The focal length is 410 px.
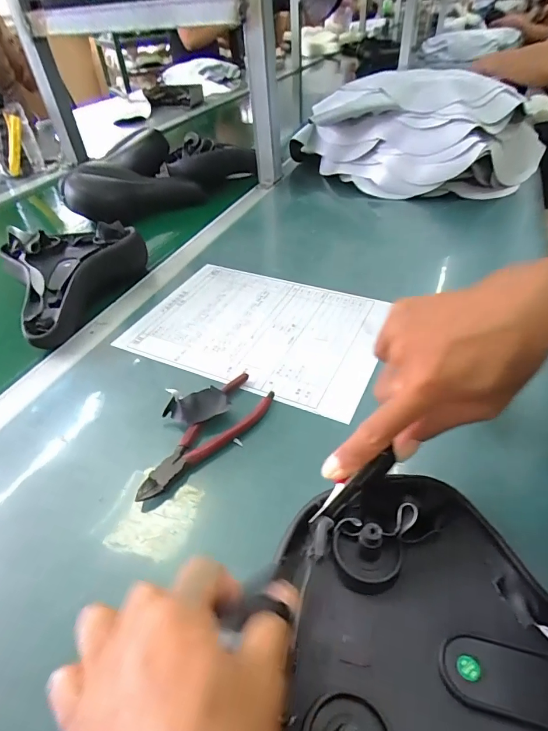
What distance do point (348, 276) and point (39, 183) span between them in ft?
2.756

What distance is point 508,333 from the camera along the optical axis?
0.196 m

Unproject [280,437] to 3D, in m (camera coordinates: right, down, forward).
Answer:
(0.006, 0.066, 0.372)

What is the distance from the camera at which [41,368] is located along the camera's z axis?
458 millimetres

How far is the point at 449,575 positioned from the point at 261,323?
33.8 cm

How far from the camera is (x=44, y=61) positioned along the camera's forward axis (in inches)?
36.27

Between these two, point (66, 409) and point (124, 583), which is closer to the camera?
point (124, 583)

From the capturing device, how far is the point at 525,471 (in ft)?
1.176

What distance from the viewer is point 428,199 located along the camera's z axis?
76.6 centimetres

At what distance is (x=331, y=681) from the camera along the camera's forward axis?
0.205m

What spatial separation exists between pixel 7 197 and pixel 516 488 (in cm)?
123.6

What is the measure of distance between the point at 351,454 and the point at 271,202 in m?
0.694

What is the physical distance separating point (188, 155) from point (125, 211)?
0.563 ft

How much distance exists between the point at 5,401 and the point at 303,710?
0.388 metres

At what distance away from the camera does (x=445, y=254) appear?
2.593ft

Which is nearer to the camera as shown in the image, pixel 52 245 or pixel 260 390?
pixel 260 390

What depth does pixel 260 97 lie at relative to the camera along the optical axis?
75.0 cm

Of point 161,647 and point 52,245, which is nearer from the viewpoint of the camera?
point 161,647

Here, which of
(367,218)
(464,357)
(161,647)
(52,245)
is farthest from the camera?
(367,218)

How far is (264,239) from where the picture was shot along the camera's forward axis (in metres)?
0.749

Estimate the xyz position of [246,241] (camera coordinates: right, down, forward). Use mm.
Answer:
(-50, -224, 732)

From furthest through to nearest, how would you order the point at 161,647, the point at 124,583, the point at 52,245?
the point at 52,245 > the point at 124,583 > the point at 161,647

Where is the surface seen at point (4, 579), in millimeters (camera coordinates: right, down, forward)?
(-194, 154, 292)
